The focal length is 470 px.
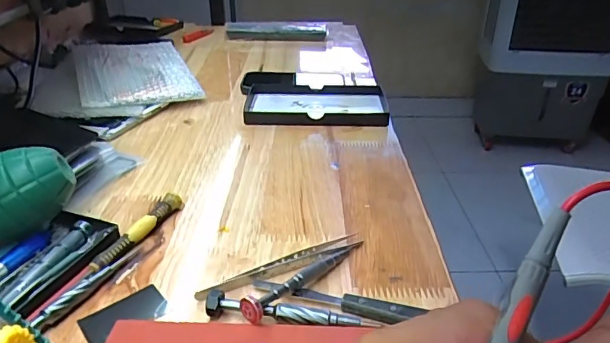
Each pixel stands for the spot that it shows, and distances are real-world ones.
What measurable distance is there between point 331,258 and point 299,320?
62 mm

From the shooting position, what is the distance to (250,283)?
0.328 metres

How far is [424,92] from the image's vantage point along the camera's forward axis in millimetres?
2547

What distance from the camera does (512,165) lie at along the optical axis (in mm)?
2136

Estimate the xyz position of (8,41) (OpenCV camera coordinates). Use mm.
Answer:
(-499, -218, 792)

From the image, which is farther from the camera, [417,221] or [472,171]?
[472,171]

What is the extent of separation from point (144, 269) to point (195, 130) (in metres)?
0.245

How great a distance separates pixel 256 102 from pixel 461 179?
1560 millimetres

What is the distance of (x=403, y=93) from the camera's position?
98.48 inches

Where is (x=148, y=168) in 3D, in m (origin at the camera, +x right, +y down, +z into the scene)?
(-0.159, -0.003, 0.477)

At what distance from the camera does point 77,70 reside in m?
0.650

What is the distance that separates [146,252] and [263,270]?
0.320ft

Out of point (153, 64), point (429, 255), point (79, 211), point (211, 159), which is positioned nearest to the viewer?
point (429, 255)

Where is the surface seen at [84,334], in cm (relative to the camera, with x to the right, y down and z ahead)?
(-13.7, 10.2, 29.2)

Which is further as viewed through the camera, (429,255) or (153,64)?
(153,64)

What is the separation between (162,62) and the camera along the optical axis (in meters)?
0.692

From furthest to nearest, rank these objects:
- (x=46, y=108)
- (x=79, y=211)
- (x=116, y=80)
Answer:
(x=116, y=80) > (x=46, y=108) > (x=79, y=211)

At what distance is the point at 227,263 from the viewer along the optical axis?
1.151 feet

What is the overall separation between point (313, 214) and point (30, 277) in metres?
0.215

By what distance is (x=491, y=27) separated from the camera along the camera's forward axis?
2.514 metres

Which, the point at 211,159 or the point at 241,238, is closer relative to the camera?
the point at 241,238

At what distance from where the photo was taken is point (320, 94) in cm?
65.0

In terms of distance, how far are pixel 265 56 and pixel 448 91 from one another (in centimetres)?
194.2
